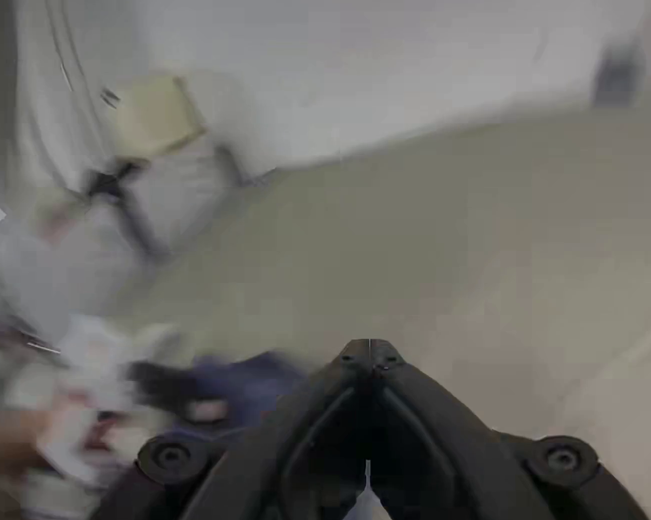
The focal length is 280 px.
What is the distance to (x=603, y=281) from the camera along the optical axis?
0.818 ft

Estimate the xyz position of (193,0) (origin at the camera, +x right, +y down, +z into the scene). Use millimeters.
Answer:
(-791, -1311, 975)

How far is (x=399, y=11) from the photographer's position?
72.7cm

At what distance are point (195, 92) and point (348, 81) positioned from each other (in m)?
0.943

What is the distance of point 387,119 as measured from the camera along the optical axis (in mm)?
1017

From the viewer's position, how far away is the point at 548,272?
309 mm

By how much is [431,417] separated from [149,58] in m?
2.179

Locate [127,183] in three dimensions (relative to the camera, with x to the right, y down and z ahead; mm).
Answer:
(-882, -291, 1037)

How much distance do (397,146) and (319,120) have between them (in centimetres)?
36.8

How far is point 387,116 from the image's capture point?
100.7 centimetres

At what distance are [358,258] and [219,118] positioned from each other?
132.5 cm

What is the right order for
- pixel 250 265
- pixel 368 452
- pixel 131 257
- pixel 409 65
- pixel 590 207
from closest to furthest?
pixel 368 452 < pixel 590 207 < pixel 250 265 < pixel 409 65 < pixel 131 257

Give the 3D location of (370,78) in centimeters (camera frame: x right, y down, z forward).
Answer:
(15.8, -70.4, 94.2)

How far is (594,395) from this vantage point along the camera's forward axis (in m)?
0.174

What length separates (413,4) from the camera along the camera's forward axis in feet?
2.261

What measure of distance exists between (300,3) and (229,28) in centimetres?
41.7

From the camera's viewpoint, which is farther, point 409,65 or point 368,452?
point 409,65

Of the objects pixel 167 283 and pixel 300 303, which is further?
pixel 167 283

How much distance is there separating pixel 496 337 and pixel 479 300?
62 mm

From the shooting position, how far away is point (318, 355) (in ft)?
1.171

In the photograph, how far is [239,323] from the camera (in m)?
0.467

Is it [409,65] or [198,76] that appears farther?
[198,76]

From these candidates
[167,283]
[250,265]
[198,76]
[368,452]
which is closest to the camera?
[368,452]
